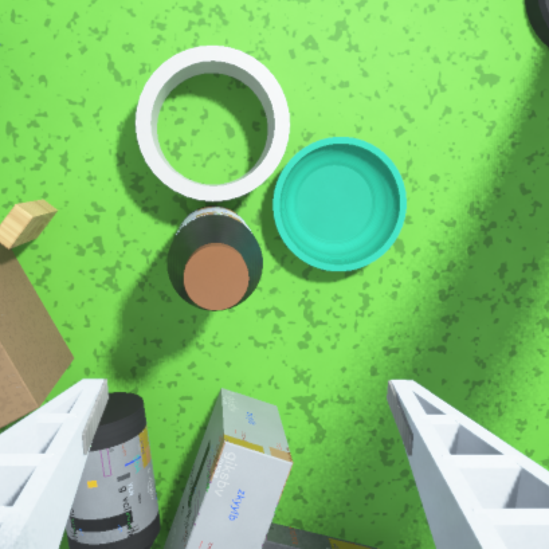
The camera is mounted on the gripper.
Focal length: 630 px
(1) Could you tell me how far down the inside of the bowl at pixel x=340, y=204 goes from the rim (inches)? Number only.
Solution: 0.7
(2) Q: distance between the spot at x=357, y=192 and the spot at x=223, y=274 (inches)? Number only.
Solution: 6.9
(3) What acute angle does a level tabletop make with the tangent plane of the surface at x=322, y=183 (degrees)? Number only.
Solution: 0
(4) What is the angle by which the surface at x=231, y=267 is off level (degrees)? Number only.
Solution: 0
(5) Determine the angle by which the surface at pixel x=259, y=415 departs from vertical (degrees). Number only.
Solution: 0
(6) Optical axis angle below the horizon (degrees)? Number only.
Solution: 79
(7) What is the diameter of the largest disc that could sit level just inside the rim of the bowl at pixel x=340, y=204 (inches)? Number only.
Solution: 3.2
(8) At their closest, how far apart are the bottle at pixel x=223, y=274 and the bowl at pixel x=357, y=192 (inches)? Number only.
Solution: 0.7
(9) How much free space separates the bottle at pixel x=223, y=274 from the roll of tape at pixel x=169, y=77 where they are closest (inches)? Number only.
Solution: 0.2
